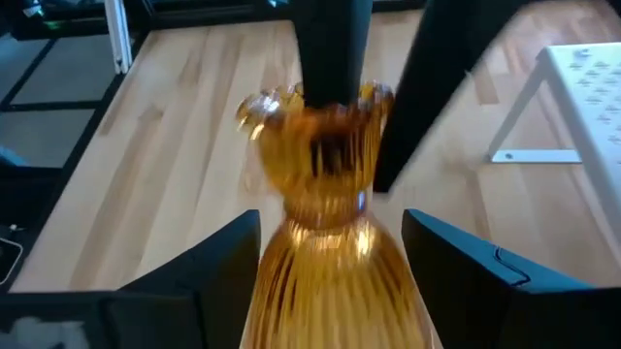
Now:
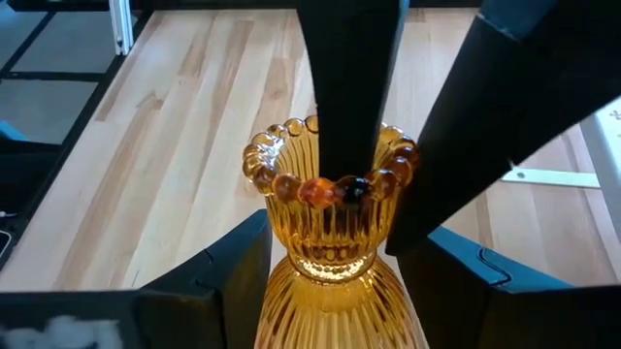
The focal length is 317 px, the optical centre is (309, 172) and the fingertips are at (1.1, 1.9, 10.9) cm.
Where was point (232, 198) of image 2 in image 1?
[235, 196]
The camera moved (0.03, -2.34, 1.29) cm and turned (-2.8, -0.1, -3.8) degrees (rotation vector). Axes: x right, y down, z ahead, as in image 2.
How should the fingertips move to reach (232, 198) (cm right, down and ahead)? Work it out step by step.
In image 1: (235, 196)
Lens distortion: small
With the camera's turn undone = (235, 196) rotated by (2.8, 0.1, 3.8) degrees = (235, 176)
Parallax in y = 176 − 198 = -22 px
Pixels from centre = 176 − 172 = 4 px
Depth = (focal length × move down − pixels from centre × move ahead) ÷ parallax = (317 × (-2.34) − 4 × 1.29) ÷ (-22) = (-741.78 − 5.16) ÷ (-22) = -746.94 ÷ (-22) = 34.0 cm
Right of the camera = (x − centre x) × depth ÷ focal length = (232 − 309) × 34.0 ÷ 317 = -8.3 cm
Down from the camera = (y − centre y) × depth ÷ focal length = (198 − 172) × 34.0 ÷ 317 = 2.8 cm
From the fingertips = (right, down, depth) − fingertips = (-8.3, 2.8, 34.0) − (1.1, 1.9, 10.9) = (-9.4, 0.9, 23.1) cm
Between the fingers? no
